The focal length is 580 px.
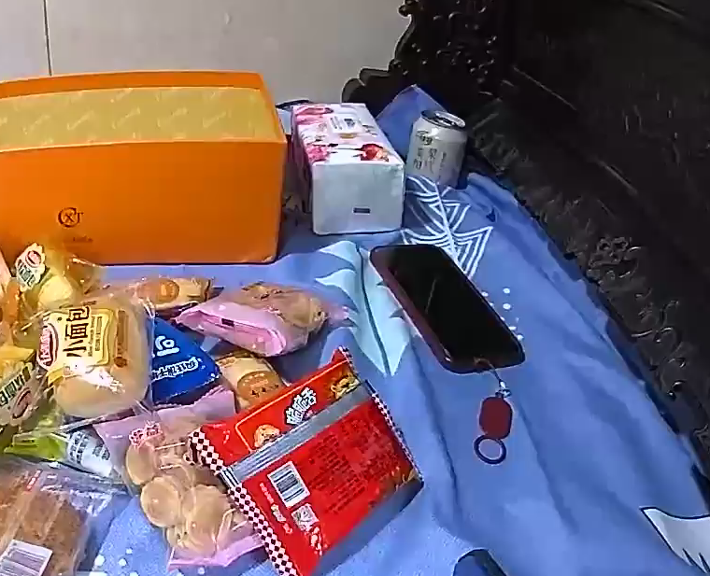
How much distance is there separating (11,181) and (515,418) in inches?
16.67

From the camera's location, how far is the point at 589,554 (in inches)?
12.33

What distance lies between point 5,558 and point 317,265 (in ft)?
1.16

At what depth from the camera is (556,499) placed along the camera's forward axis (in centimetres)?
34.7

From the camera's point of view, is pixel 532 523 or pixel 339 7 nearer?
pixel 532 523

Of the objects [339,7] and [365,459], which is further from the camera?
[339,7]

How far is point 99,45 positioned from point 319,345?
52.5 centimetres

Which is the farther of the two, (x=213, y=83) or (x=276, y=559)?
(x=213, y=83)

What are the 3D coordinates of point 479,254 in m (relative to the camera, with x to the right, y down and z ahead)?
(0.125, -0.036, 0.568)

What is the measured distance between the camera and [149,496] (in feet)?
0.91

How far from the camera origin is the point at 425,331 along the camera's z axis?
46.3 cm

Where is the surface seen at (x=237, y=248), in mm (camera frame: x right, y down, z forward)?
(-99, -34, 486)

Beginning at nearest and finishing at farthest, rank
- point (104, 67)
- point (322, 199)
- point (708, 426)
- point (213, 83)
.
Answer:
point (708, 426) < point (322, 199) < point (213, 83) < point (104, 67)

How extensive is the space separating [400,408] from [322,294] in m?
0.10

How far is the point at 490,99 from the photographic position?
0.71 meters

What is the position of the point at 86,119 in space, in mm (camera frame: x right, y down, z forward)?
(-287, -200, 580)

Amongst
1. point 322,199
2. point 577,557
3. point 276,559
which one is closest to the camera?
point 276,559

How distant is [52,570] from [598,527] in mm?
326

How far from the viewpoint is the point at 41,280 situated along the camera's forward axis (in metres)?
0.36

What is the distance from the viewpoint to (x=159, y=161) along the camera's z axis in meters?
0.42

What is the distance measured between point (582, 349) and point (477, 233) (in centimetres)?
17.2

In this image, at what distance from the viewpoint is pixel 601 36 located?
51.4cm

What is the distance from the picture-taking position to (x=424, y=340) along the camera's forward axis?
460mm
